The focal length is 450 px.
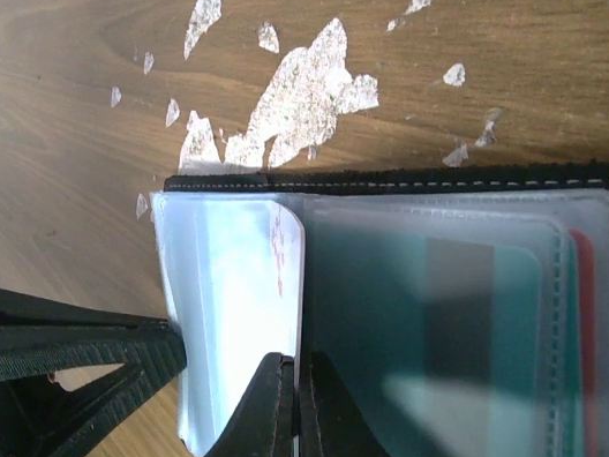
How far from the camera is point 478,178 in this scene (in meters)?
0.09

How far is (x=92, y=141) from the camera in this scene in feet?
0.73

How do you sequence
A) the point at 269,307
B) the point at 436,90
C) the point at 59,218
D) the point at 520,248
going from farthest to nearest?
the point at 59,218
the point at 269,307
the point at 436,90
the point at 520,248

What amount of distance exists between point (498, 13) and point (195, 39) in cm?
10.3

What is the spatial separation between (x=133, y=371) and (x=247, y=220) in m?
0.07

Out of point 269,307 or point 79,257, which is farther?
point 79,257

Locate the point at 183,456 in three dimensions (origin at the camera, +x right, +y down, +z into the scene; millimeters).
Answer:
(-50, 95, 187)

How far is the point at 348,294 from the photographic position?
99 mm

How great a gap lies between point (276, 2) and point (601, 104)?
8.5cm

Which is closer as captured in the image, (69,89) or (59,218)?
(69,89)

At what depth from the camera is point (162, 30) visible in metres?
0.17

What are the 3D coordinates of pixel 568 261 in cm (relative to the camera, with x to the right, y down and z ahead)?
(3.8, 0.5, 6.6)

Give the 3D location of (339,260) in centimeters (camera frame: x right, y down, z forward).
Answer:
(0.8, 0.7, 10.1)

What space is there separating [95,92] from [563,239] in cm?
21.5

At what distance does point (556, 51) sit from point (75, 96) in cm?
23.0

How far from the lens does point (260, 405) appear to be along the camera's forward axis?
0.230ft

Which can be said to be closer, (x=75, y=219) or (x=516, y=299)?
(x=516, y=299)

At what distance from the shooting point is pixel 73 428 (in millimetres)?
148

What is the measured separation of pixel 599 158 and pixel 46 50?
0.951 ft

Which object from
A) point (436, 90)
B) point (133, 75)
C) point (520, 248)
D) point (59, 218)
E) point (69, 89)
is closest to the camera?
point (520, 248)

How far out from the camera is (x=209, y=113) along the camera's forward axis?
0.15 m

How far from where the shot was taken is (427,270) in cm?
8.4

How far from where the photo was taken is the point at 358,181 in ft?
0.36
